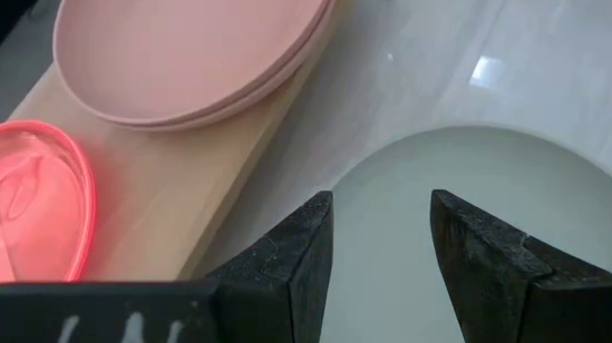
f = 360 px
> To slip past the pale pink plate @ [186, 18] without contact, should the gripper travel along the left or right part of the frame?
right
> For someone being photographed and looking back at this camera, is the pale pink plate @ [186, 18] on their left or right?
right
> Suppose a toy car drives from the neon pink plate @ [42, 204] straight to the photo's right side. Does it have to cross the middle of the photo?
yes
